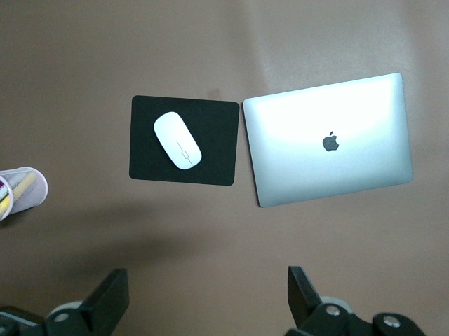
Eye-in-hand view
left or right from the gripper to the laptop located at (330, 140): Right
fingertip advance needed to reach the laptop located at (330, 140): 361 mm
Cam-frame end effector up/down to face the laptop located at (330, 140): Up
